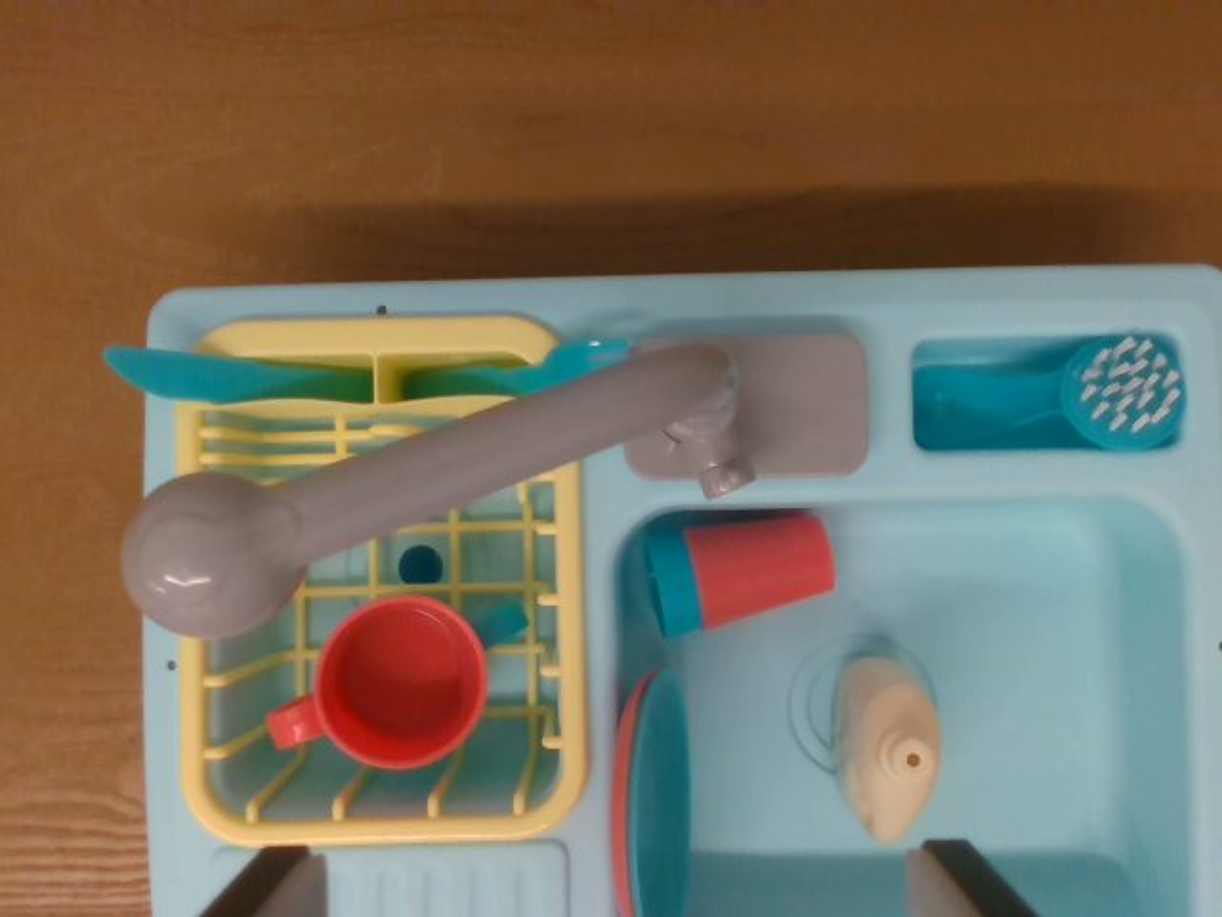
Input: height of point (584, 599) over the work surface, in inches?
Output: 4.0
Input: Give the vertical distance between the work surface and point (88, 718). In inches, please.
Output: 0.0
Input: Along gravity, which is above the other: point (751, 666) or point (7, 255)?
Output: point (751, 666)
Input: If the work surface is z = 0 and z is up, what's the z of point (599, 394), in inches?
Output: 10.4
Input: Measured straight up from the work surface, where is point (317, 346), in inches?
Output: 4.3
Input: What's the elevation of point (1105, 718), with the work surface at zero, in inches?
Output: 1.4
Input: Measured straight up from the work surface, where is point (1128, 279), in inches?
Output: 4.0
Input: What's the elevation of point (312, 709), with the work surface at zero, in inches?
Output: 4.6
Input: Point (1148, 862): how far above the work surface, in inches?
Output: 2.2
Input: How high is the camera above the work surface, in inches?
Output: 20.3
